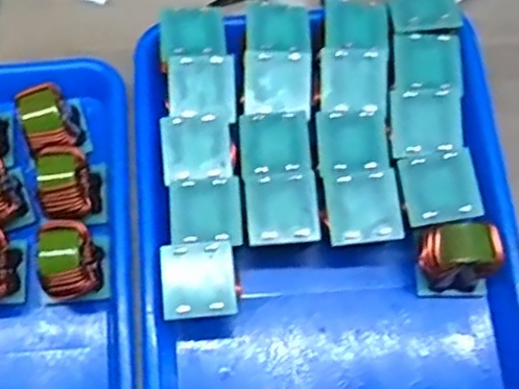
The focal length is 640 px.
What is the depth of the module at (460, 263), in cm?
41.2
